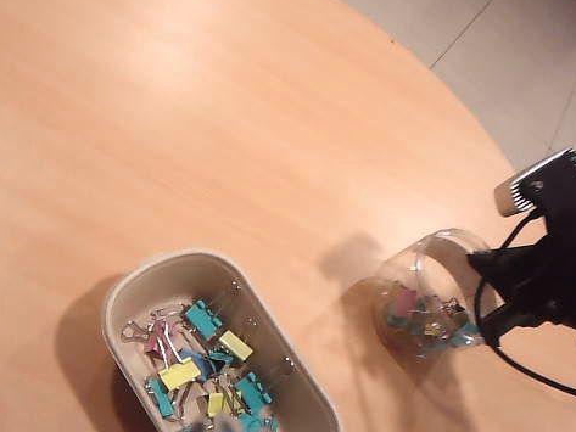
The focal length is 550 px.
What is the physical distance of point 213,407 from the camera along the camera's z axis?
0.386 m

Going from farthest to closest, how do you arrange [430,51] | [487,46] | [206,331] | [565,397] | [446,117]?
[487,46] → [430,51] → [446,117] → [565,397] → [206,331]

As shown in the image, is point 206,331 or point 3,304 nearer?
point 3,304

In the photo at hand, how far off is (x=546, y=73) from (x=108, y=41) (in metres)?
2.531

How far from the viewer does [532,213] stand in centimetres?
41.7

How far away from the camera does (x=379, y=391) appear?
0.471 meters

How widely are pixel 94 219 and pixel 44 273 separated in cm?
6.0

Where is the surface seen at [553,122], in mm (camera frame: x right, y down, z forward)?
(1113, -394, 2397)

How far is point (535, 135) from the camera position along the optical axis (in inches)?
89.60

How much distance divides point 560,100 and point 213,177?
244.0cm

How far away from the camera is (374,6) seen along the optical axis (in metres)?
2.308

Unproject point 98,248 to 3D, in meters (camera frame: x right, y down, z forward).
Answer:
(-0.148, 0.026, 0.424)

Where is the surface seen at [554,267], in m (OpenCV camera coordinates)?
(0.191, 0.037, 0.409)

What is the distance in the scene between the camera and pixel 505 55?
100.37 inches

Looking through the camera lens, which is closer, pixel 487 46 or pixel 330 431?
pixel 330 431

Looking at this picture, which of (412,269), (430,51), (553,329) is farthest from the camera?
(430,51)

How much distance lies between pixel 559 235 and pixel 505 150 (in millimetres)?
1857

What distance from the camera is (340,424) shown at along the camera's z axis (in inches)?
14.91

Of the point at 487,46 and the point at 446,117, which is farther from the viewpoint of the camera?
the point at 487,46

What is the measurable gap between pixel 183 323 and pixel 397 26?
213.7 cm

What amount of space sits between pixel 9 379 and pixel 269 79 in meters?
0.409

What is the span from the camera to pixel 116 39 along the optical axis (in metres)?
0.550

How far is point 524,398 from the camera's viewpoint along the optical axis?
0.539 metres
